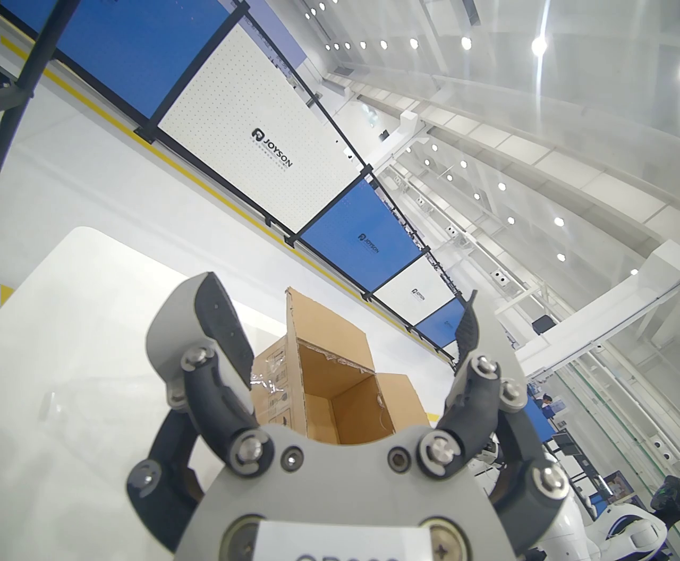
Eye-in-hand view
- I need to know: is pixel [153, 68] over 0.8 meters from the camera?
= yep
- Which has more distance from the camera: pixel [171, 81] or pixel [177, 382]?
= pixel [171, 81]
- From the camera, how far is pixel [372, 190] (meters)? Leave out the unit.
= 2.70
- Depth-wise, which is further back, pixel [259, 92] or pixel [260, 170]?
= pixel [260, 170]
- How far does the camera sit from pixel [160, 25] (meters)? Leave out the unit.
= 1.50
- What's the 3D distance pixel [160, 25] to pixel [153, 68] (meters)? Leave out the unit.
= 0.26
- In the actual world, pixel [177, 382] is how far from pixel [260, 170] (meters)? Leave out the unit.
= 2.53
